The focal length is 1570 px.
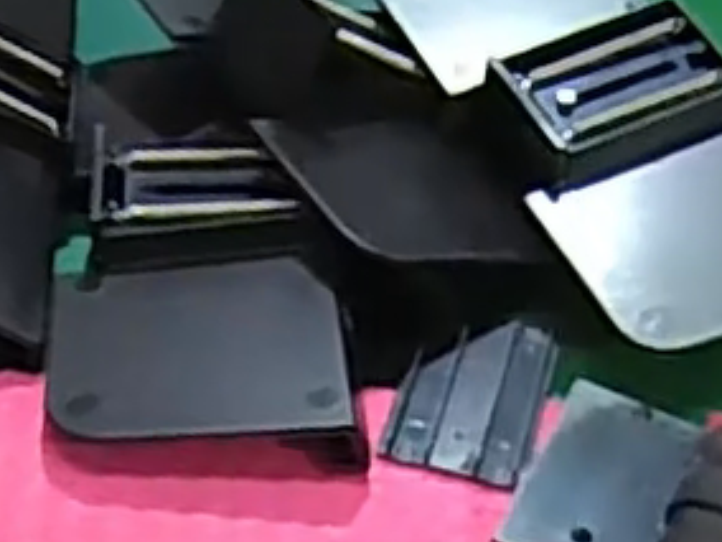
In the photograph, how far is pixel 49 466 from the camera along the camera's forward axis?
0.366 metres

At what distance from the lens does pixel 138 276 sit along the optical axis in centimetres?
39.6

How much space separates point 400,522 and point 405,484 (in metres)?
0.010

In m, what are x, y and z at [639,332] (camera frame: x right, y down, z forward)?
(0.069, 0.015, 0.387)

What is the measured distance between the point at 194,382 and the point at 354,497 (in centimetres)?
4.7

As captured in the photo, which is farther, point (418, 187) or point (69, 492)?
point (418, 187)

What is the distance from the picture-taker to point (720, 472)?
1.127 feet

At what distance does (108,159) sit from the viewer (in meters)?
0.412

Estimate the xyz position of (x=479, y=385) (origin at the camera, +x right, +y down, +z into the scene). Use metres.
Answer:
(0.029, 0.028, 0.387)

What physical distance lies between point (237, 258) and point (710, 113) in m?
0.134

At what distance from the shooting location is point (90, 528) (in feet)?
1.170

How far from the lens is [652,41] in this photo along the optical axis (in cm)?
43.6

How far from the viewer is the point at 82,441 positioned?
1.211ft

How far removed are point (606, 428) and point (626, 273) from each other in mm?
44

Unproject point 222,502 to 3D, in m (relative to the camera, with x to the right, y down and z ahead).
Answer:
(-0.032, 0.053, 0.362)

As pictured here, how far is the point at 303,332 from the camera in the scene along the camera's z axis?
1.249 feet

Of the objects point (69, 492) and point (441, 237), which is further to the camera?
point (441, 237)

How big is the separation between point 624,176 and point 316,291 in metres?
0.091

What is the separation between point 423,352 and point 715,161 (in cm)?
9.6

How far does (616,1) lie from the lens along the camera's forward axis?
1.480 ft
